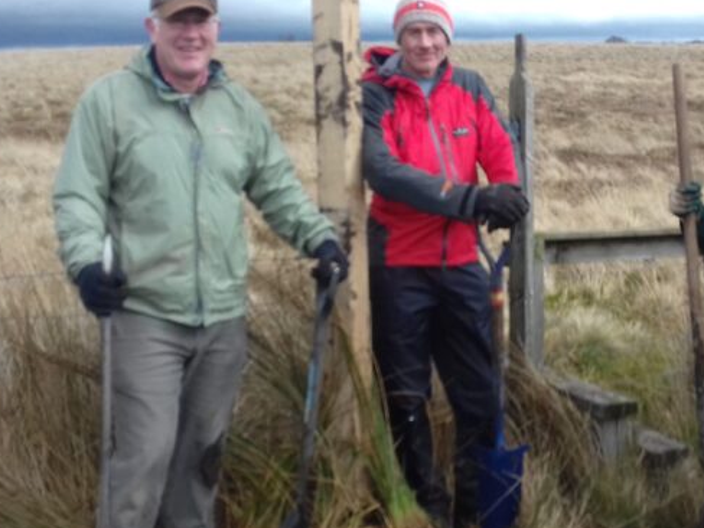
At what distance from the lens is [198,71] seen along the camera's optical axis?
3618mm

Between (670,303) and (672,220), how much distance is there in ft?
15.5

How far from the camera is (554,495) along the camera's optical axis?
176 inches

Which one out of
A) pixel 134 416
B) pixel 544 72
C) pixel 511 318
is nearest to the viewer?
pixel 134 416

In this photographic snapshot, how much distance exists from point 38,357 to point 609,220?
877 centimetres

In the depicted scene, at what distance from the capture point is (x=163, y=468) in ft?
12.3

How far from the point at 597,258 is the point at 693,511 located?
55.0 inches

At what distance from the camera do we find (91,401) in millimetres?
4440

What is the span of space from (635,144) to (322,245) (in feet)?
63.3

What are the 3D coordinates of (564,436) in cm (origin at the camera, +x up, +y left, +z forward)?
(-68, -84, 487)

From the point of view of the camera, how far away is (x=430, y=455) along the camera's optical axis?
4.45 m

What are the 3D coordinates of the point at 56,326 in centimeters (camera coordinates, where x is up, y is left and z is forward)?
(-23, 109, 474)

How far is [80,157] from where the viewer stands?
3523 millimetres

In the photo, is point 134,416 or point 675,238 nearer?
point 134,416

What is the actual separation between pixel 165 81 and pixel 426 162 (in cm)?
97

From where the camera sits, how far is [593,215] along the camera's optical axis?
12.9 meters

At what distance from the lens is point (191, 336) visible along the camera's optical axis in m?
3.73

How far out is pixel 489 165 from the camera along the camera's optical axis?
4298mm

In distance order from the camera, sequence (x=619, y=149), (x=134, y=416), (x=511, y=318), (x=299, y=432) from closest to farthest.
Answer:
(x=134, y=416), (x=299, y=432), (x=511, y=318), (x=619, y=149)

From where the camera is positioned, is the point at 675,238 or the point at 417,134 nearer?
the point at 417,134

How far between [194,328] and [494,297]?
3.68 ft

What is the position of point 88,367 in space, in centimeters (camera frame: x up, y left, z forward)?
(-36, 91, 444)

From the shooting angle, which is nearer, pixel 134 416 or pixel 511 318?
pixel 134 416
